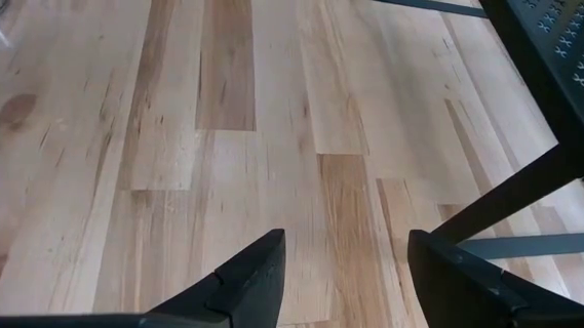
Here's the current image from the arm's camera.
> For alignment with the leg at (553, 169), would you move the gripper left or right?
right
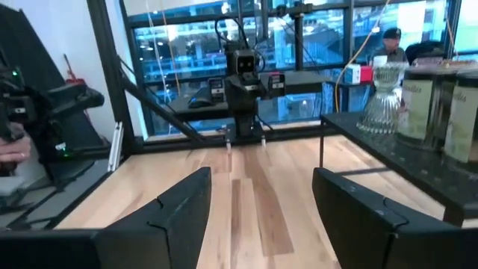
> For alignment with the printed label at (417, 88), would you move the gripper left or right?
right
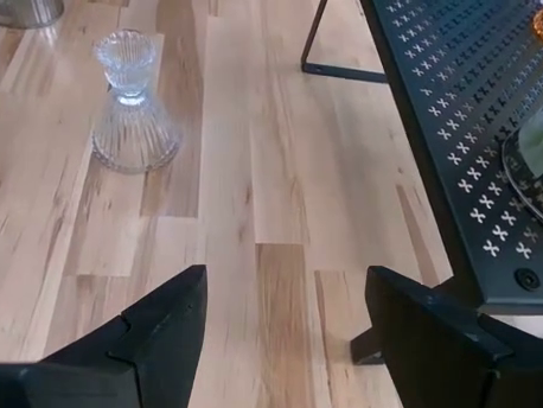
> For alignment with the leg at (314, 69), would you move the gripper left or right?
right
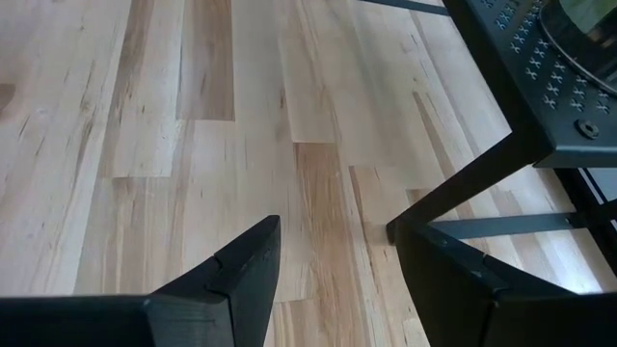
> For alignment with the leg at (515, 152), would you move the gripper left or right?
right
